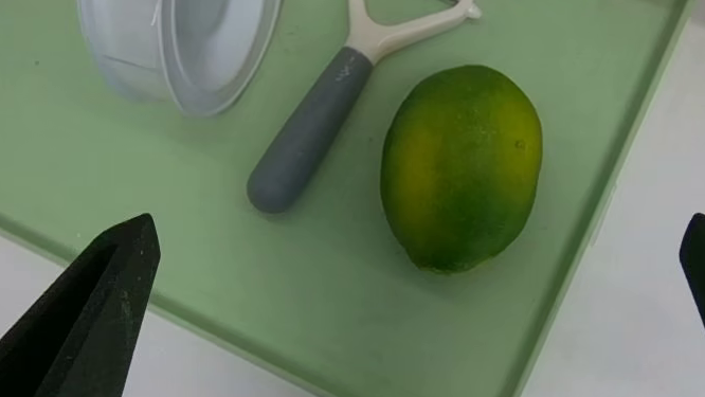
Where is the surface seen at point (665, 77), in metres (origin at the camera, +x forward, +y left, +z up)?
(0.318, -0.143, 0.055)

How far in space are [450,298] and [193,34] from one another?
15.9 cm

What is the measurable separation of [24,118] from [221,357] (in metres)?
0.166

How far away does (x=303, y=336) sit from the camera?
1.026ft

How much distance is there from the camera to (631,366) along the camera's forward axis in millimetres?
289

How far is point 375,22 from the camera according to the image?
34.5 centimetres

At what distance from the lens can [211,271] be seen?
1.074ft

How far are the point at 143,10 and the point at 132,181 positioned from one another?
108mm

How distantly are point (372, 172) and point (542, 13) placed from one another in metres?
0.110

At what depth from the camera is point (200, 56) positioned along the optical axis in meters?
0.306

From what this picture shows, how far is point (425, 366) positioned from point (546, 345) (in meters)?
0.054

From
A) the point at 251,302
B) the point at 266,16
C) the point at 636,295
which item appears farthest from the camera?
the point at 266,16

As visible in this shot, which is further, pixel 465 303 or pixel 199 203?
pixel 199 203

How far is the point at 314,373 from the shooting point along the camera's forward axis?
1.009 feet

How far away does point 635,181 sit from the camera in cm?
30.9

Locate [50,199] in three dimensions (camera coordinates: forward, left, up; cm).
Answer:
(35.0, 15.3, -0.1)

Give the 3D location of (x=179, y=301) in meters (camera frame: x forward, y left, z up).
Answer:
(0.326, 0.083, -0.050)

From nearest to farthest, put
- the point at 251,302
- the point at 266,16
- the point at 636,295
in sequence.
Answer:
the point at 636,295 → the point at 251,302 → the point at 266,16

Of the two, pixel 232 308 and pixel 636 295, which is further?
pixel 232 308

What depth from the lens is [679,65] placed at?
319 millimetres

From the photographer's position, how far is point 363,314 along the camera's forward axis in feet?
1.019

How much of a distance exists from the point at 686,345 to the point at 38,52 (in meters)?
0.349

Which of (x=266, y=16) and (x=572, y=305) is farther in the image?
(x=266, y=16)
